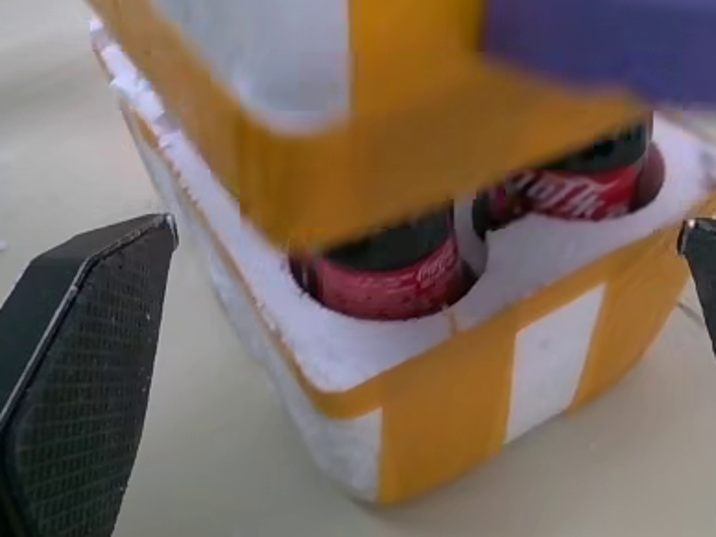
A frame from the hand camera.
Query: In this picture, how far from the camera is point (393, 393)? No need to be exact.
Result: 22 centimeters
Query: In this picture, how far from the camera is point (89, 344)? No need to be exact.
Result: 7 centimeters
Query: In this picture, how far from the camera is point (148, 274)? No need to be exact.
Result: 9 centimeters
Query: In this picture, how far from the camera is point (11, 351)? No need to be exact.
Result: 7 centimeters
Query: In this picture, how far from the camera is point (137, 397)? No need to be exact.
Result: 9 centimeters
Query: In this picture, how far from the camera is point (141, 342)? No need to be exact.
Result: 9 centimeters
